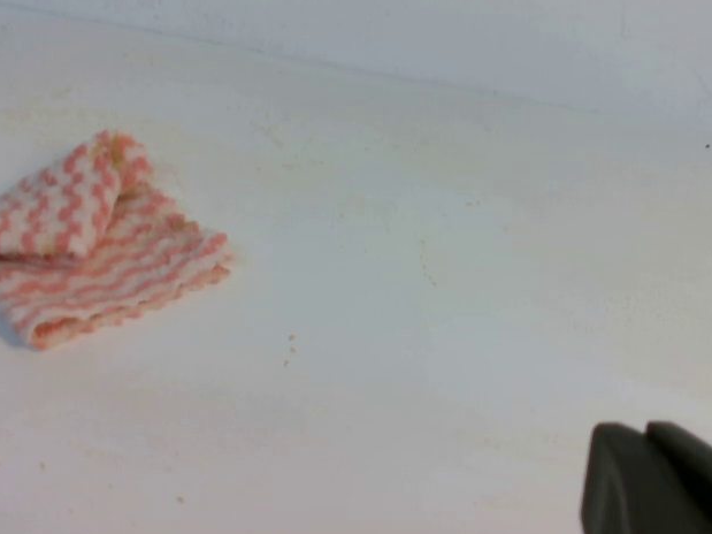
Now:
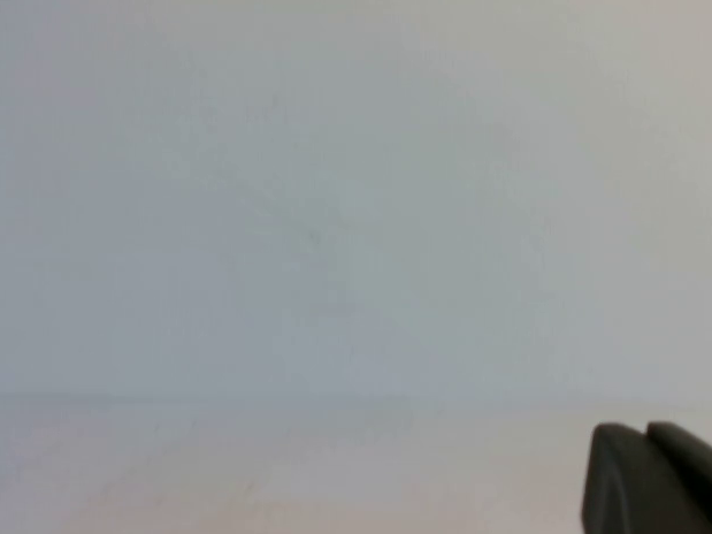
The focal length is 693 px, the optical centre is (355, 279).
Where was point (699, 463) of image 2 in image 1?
on the gripper
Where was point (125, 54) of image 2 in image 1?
out of view
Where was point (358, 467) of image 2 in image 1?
[204, 83]
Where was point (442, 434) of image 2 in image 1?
[312, 74]
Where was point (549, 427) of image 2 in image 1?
[434, 89]
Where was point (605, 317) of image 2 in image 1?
out of view
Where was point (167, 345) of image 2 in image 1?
out of view
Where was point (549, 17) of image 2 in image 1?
out of view
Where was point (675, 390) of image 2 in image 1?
[574, 82]
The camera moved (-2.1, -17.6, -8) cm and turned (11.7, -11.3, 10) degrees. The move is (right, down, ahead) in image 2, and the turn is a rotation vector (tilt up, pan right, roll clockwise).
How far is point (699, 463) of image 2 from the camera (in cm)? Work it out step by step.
In image 1: it moves with the camera, so can't triangulate
Depth: about 9.6 cm
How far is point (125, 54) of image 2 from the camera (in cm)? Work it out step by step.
In image 1: out of view, so can't triangulate
Depth: about 58.8 cm
